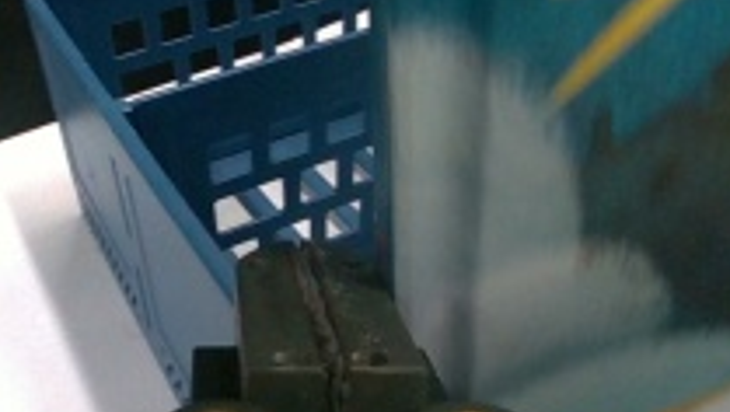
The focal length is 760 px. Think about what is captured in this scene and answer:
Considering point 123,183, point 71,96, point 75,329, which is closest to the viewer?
point 123,183

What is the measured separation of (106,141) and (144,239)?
26 mm

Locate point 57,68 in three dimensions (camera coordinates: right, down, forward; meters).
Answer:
(-0.087, -0.040, 0.207)

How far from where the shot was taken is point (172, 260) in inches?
6.14

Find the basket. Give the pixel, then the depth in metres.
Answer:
(228, 106), 0.253 metres

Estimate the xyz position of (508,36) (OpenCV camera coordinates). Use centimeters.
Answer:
(1.2, -1.4, 7.0)

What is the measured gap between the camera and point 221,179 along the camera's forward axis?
0.274 m

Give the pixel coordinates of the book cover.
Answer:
(721, 158)

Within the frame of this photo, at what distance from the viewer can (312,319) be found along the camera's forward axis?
0.085 metres

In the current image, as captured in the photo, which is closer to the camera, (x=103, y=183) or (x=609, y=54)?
(x=609, y=54)

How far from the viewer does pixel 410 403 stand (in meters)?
0.076

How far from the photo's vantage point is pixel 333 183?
297mm

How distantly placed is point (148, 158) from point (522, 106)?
0.104m

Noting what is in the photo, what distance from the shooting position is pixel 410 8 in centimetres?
6.8

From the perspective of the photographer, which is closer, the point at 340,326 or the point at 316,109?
the point at 340,326

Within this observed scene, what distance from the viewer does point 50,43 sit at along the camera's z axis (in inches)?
8.13

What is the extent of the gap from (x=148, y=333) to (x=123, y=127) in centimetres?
8.0

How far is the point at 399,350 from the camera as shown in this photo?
79 millimetres
